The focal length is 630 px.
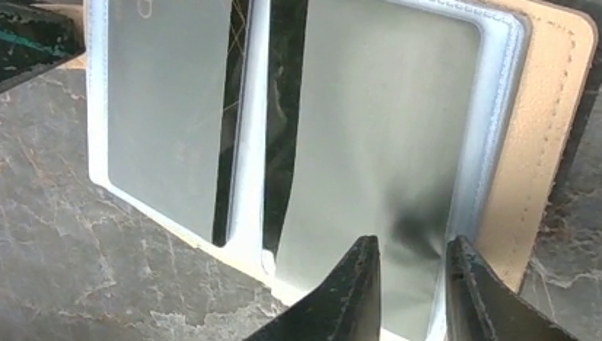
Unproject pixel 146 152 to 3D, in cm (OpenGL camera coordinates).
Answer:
(-4.8, 0.6, -21.6)

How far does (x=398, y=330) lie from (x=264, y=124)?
67 mm

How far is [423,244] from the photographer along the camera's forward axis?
155 millimetres

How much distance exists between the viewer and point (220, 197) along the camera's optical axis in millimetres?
199

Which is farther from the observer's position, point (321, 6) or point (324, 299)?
point (321, 6)

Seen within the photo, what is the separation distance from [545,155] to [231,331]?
5.25 inches

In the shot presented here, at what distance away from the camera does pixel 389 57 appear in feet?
0.483

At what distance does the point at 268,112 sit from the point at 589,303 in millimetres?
97

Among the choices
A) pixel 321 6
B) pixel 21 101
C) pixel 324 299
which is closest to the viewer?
pixel 324 299

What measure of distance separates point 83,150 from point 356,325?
18.1 centimetres

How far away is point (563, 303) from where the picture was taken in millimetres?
138

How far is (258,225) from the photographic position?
7.63 inches

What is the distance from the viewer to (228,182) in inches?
7.67

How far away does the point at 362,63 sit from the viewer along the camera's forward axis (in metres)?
0.153

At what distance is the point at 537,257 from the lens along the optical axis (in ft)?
0.457

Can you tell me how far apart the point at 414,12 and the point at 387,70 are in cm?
1.6

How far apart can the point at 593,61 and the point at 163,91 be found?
0.129 m

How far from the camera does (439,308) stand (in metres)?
0.158

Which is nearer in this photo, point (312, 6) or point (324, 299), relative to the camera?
point (324, 299)

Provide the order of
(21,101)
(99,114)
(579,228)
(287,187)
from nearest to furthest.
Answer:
1. (579,228)
2. (287,187)
3. (99,114)
4. (21,101)

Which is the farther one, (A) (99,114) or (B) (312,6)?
(A) (99,114)

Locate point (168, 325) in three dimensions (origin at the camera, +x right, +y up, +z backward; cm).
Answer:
(-4.8, -5.8, -24.6)

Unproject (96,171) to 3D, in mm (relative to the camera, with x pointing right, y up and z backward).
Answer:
(-70, 0, -240)
